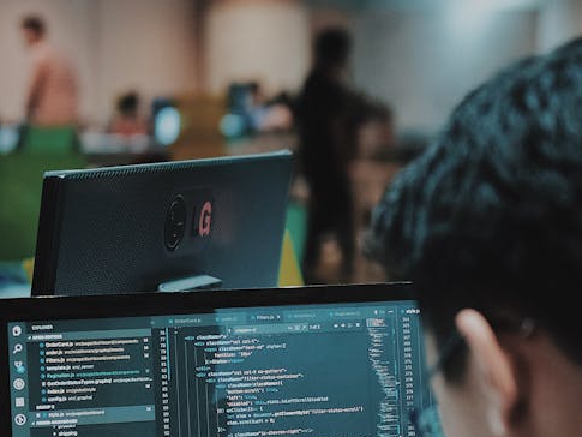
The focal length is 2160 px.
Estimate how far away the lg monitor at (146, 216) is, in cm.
172.7
